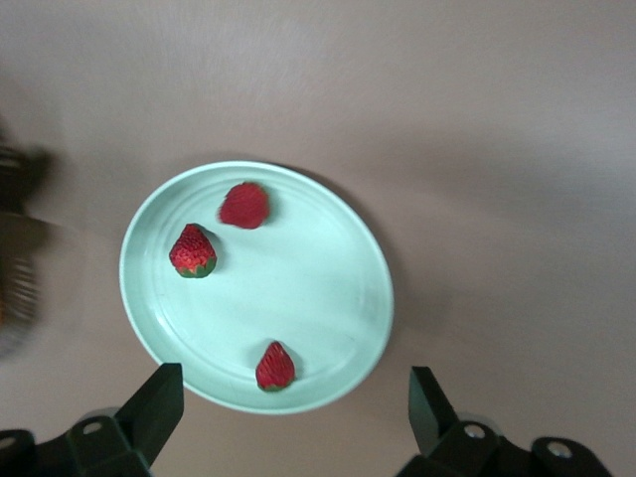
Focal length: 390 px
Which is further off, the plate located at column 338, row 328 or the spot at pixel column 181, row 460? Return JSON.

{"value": "spot at pixel column 181, row 460"}

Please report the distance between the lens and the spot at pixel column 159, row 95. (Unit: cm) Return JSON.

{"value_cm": 26.1}

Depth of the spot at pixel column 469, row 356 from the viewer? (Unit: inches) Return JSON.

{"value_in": 11.7}

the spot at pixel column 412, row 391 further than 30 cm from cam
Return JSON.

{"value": false}

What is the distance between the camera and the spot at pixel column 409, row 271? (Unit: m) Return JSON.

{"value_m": 0.281}

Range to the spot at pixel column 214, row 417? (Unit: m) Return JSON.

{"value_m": 0.352}

